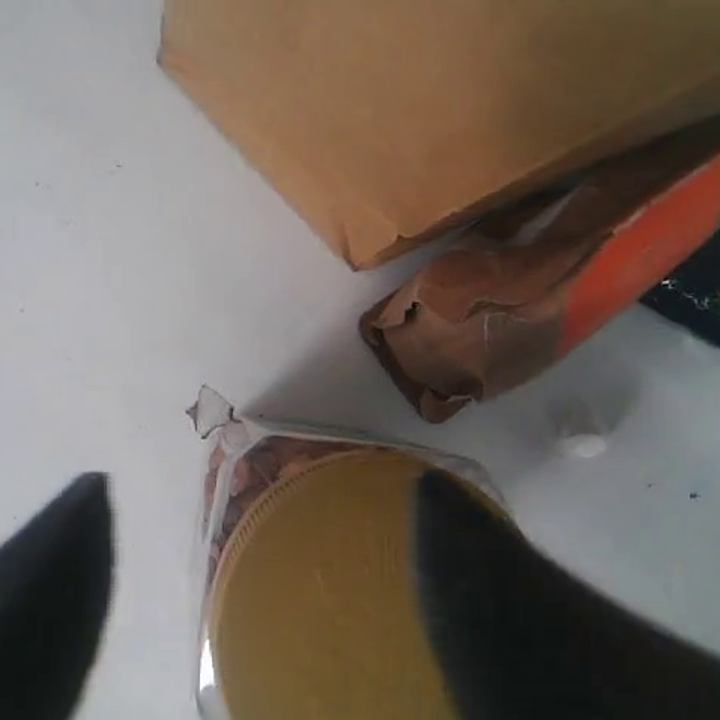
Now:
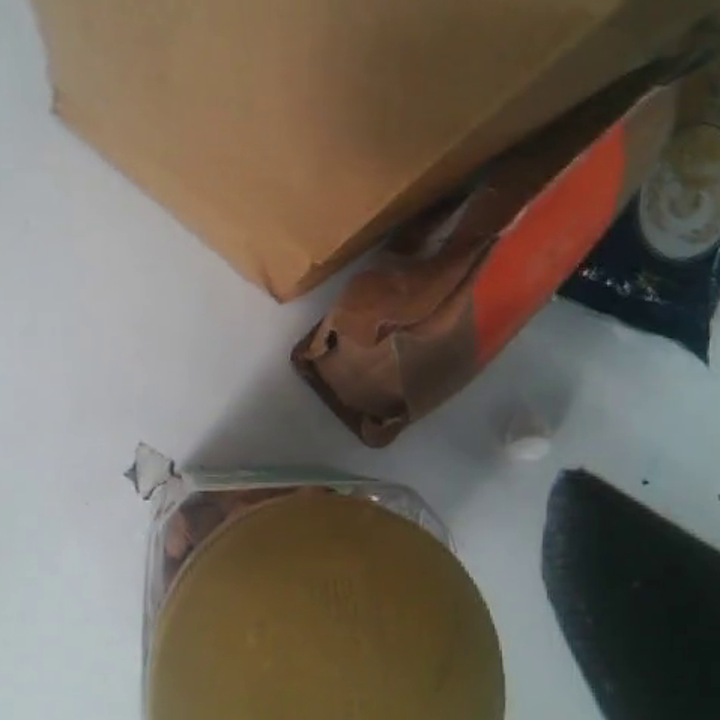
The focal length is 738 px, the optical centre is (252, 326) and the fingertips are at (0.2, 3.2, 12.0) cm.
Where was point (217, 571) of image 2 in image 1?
[293, 509]
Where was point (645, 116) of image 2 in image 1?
out of view
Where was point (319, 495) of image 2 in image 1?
[392, 454]
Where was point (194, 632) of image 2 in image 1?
[265, 562]
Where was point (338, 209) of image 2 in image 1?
[449, 186]
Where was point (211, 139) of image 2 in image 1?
[327, 103]
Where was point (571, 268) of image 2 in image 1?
[663, 275]
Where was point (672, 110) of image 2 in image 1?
out of view
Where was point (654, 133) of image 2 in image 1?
out of view
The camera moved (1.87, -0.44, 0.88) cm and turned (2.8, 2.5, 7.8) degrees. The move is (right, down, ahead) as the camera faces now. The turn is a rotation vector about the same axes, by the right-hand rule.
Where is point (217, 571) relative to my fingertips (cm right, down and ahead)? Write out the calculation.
In image 1: (293, 509)
Lens distortion: small
Corrected for the turn = (293, 509) rotated by (-2.8, -2.5, -7.8) degrees = (288, 542)
Shift in x = 288 - 217 = 71 px
Pixels from centre = 288 - 252 = 36 px
Depth = (focal length * move right - pixels from centre * move ahead) / shift = (738 * 1.87 - 36 * 0.88) / 71 = (1380.06 - 31.68) / 71 = 1348.38 / 71 = 19.0 cm
Right of the camera = (x - centre x) * depth / focal length = (217 - 252) * 19.0 / 738 = -0.9 cm
Down from the camera = (y - centre y) * depth / focal length = (571 - 326) * 19.0 / 738 = 6.3 cm
Offset = (right, down, depth) - fingertips = (-0.9, 6.3, 19.0) - (0.2, 3.2, 12.0) = (-1.1, 3.1, 7.0) cm
Between the fingers? no
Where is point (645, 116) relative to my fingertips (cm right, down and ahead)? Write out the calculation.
In image 1: out of view, so can't triangulate
Depth by eye ~ 21.8 cm
Right of the camera ~ 11.5 cm
Down from the camera ~ -6.1 cm
Offset = (right, down, depth) - fingertips = (11.5, -6.1, 21.8) - (0.2, 3.2, 12.0) = (11.3, -9.3, 9.8) cm
Between the fingers? no
